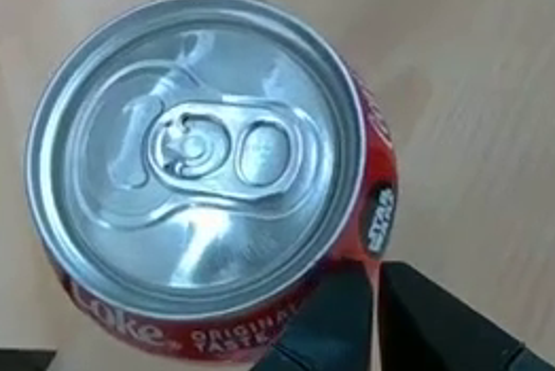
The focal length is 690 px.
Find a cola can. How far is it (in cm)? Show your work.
Location: (212, 183)
Edge pixels: (57, 269), (356, 79)
Apparent size = √((356 - 57)² + (269 - 79)²) = 354 px
Actual size ≈ 5.5 cm
Distance = focal length · actual size / apparent size = 690 · 5.5 / 354 = 10.7 cm
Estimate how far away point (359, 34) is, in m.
0.25
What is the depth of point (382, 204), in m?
0.12
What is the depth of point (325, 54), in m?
0.11
